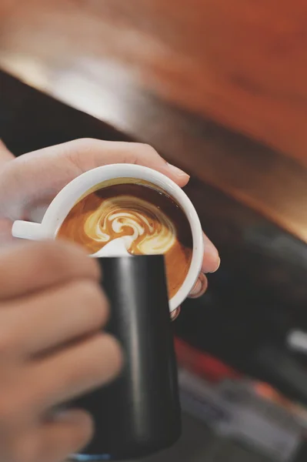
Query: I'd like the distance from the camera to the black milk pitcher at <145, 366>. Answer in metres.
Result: 0.346 m
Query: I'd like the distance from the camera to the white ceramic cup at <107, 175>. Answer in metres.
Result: 0.469 m
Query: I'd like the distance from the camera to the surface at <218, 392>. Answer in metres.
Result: 0.703 m
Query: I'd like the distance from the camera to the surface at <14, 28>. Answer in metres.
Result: 0.576 m
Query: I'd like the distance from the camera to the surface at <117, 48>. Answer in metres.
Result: 0.563 m
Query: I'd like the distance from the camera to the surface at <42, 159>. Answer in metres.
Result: 0.521 m
